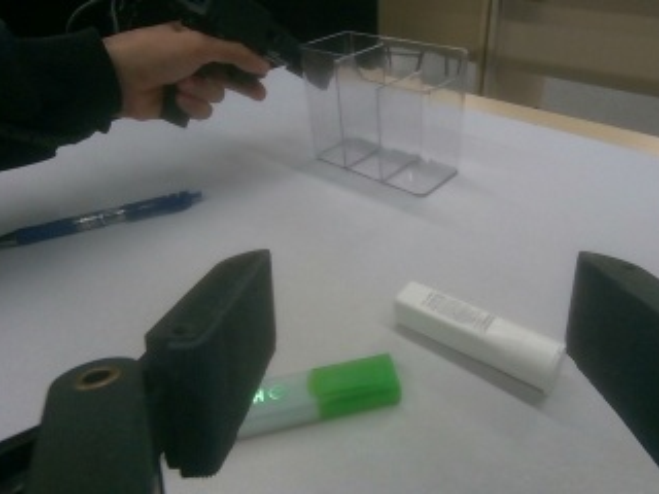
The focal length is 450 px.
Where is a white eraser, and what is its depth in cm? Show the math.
Location: (501, 344)
Edges: (397, 294), (559, 371)
Apparent size = sqrt((559 - 397)**2 + (371 - 294)**2) = 179 px
Actual size ~ 8.9 cm
Depth = focal length * actual size / apparent size = 450 * 8.9 / 179 = 22.4 cm
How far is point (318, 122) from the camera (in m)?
0.395
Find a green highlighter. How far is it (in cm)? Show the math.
Location: (353, 385)
Edges: (310, 370), (321, 419)
Apparent size = sqrt((321 - 310)**2 + (419 - 370)**2) = 50 px
Actual size ~ 2.2 cm
Depth = focal length * actual size / apparent size = 450 * 2.2 / 50 = 19.8 cm
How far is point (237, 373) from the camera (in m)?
0.076
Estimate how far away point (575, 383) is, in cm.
22.1
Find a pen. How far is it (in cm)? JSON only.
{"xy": [174, 202], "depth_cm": 35.6}
